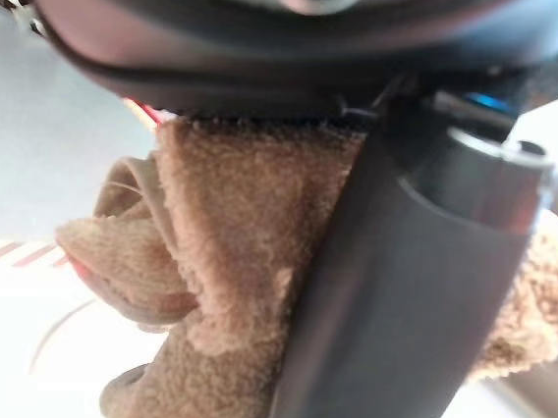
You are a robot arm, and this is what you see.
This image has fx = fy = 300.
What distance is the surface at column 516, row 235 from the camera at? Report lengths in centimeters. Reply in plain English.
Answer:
Measured from the camera, the surface at column 516, row 235 is 5.7cm away.
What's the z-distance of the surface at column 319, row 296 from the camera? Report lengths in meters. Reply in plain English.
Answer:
From the viewpoint of this photo, the surface at column 319, row 296 is 0.076m away.
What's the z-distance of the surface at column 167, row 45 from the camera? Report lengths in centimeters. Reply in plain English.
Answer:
Measured from the camera, the surface at column 167, row 45 is 5.6cm away.
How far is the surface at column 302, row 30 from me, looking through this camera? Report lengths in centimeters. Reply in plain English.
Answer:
The depth of the surface at column 302, row 30 is 5.2cm.
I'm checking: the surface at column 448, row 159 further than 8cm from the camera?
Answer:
No.
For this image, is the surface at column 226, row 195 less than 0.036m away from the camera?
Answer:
No.
